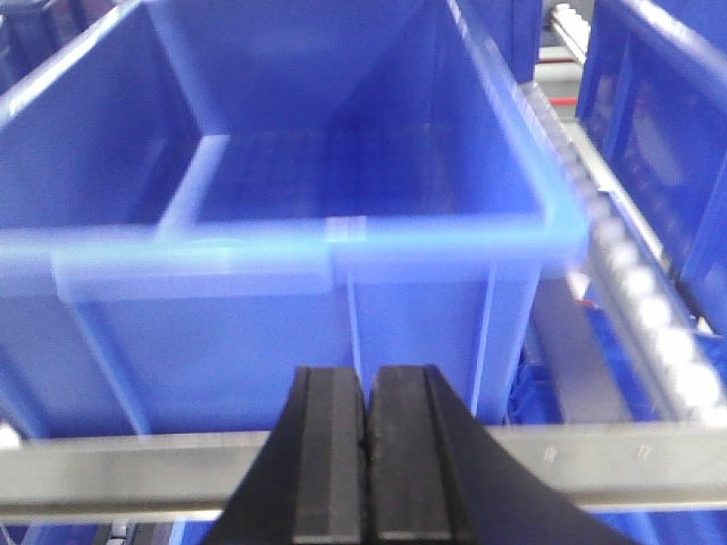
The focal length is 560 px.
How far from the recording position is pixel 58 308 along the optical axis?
0.28 m

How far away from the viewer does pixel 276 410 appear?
0.34 metres

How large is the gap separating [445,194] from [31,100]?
14.15 inches

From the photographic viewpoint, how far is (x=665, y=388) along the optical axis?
40.3 cm

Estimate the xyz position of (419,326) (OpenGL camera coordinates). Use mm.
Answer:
(29, -38, -291)

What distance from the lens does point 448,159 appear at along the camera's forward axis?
57.9 centimetres

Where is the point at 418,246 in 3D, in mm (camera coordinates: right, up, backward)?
(24, 3, -247)

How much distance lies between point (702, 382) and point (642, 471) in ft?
0.27

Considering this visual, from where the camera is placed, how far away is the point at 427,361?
1.026ft

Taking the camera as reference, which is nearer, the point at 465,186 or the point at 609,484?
the point at 609,484

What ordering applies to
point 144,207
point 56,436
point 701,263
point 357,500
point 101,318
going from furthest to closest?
point 144,207 → point 701,263 → point 56,436 → point 101,318 → point 357,500

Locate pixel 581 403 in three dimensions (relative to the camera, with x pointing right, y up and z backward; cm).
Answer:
(13.5, -9.3, -35.0)

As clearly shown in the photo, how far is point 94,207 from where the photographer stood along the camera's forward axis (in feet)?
1.57

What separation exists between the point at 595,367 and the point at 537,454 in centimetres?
7.0

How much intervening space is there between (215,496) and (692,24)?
2.118 feet

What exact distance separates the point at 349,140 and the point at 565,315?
0.35 m

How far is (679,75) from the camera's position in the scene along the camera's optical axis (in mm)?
429

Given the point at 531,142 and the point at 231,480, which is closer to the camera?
the point at 531,142

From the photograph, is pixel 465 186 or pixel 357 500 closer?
pixel 357 500

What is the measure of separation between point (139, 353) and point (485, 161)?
250 millimetres

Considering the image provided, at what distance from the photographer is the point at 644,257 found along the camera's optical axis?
0.49 m

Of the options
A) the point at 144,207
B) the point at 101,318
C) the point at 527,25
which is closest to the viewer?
the point at 101,318

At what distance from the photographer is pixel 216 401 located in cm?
33.4
